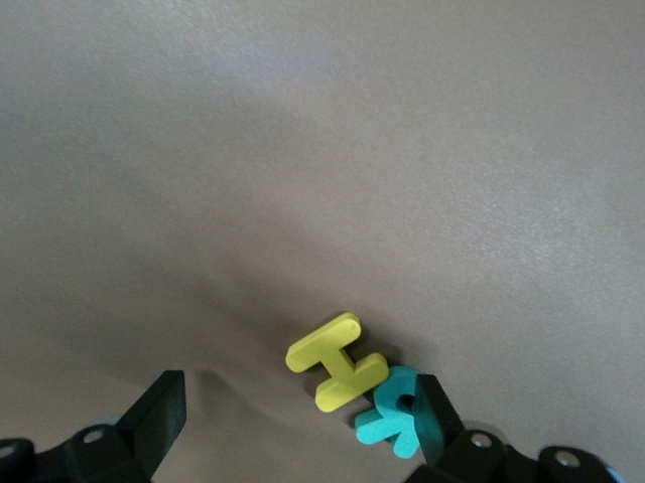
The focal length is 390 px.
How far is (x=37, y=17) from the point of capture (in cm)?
13.3

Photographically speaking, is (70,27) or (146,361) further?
(146,361)

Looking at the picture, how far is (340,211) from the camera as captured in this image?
14.4 centimetres

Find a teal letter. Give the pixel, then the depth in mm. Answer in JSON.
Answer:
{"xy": [388, 415], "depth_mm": 150}

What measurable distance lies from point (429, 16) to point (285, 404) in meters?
0.154

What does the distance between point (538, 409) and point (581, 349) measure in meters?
0.030

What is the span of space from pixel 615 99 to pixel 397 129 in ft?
0.251

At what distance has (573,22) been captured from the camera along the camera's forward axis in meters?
0.131

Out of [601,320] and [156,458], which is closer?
[156,458]

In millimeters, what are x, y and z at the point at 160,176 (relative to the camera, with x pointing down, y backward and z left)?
(-25, -142, 60)

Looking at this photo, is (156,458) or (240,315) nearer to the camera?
(156,458)

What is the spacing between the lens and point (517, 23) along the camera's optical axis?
13.1 cm

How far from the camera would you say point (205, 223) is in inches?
5.71

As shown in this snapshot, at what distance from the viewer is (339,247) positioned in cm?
14.6

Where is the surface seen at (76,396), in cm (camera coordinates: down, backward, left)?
(6.2, -15.9, 10.2)

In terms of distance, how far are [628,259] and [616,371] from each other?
0.151ft

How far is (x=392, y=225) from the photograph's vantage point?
0.474ft

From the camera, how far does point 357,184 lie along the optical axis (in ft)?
0.465
